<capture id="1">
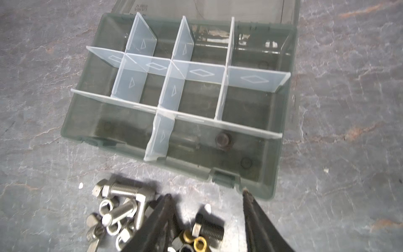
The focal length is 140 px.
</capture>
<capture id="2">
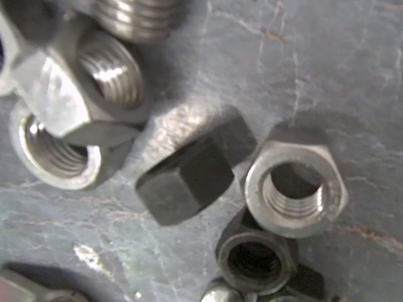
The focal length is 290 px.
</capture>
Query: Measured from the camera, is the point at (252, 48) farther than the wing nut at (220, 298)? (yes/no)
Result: no
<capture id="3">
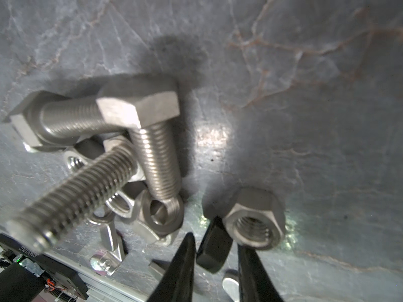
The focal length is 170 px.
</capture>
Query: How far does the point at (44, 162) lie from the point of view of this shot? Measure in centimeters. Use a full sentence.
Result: The point at (44, 162) has a depth from the camera of 14.7 cm.
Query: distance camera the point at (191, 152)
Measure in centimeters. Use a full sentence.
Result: Measured from the camera, the point at (191, 152) is 8.0 cm away.
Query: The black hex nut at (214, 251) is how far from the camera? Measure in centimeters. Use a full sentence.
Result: In this image, the depth of the black hex nut at (214, 251) is roughly 8.4 cm.
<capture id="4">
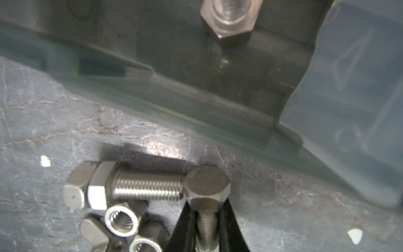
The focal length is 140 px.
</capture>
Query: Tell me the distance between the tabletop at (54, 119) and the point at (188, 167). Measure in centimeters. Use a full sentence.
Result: A string stretched from the tabletop at (54, 119) to the point at (188, 167) would measure 9.4 cm.
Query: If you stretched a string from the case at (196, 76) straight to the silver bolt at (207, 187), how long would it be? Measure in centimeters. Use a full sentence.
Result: The Euclidean distance from the case at (196, 76) to the silver bolt at (207, 187) measures 5.6 cm.
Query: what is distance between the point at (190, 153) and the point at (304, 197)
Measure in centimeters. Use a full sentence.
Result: The actual distance between the point at (190, 153) and the point at (304, 197) is close to 7.8 cm.
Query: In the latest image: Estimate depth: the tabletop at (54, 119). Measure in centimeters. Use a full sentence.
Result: The range from the camera to the tabletop at (54, 119) is 9.5 cm.
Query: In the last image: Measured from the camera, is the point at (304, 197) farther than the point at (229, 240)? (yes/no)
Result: yes
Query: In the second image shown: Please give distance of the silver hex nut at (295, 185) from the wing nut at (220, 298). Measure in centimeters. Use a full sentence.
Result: The silver hex nut at (295, 185) and the wing nut at (220, 298) are 4.5 cm apart.
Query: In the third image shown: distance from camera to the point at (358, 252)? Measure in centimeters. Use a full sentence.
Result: Relative to the camera, the point at (358, 252) sits at a depth of 7.1 cm.
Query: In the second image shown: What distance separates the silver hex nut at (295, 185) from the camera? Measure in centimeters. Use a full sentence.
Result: The image puts the silver hex nut at (295, 185) at a depth of 7.8 cm.
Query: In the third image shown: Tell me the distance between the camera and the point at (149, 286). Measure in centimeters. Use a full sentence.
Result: From where the picture was taken, the point at (149, 286) is about 19.4 cm away.
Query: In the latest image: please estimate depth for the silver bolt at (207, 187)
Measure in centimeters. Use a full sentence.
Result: The silver bolt at (207, 187) has a depth from the camera of 7.6 cm.
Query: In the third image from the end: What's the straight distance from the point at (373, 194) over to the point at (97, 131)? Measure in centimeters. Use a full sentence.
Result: The estimated distance from the point at (97, 131) to the point at (373, 194) is 6.8 cm.
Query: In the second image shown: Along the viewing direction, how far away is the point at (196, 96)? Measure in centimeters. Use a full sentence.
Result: From the lens, the point at (196, 96) is about 8.0 cm away.
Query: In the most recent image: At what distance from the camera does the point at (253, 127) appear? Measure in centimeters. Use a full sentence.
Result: The point at (253, 127) lies at roughly 8.3 cm from the camera.
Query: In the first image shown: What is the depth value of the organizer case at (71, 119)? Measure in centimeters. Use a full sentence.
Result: The organizer case at (71, 119) has a depth from the camera of 21.6 cm.
